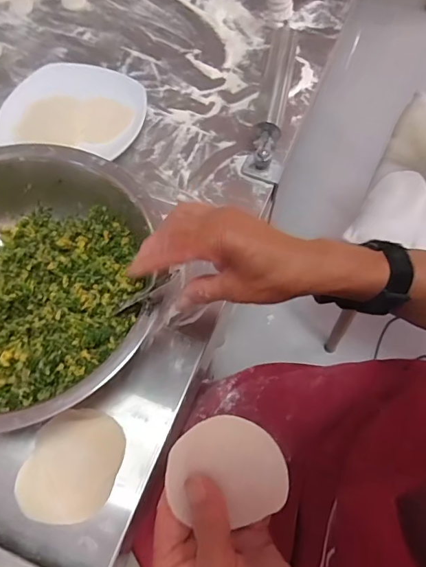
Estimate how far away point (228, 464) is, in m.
0.279
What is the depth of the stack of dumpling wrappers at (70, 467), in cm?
39.6
